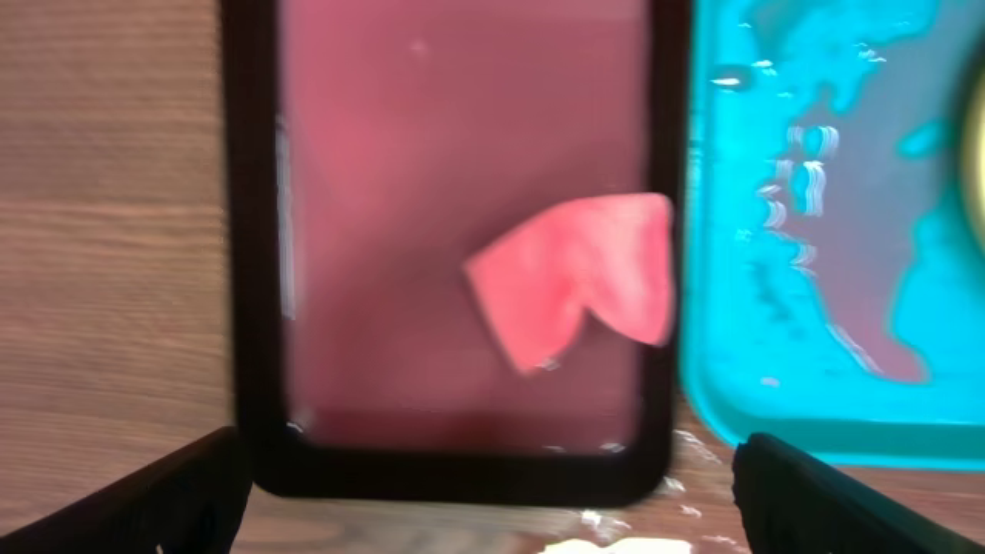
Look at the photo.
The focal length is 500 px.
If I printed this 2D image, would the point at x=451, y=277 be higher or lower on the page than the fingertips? Higher.
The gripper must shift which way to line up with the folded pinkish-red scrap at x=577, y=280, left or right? Right.
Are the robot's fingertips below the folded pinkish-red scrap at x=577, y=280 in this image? Yes.
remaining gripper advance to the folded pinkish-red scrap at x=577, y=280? 109 mm.
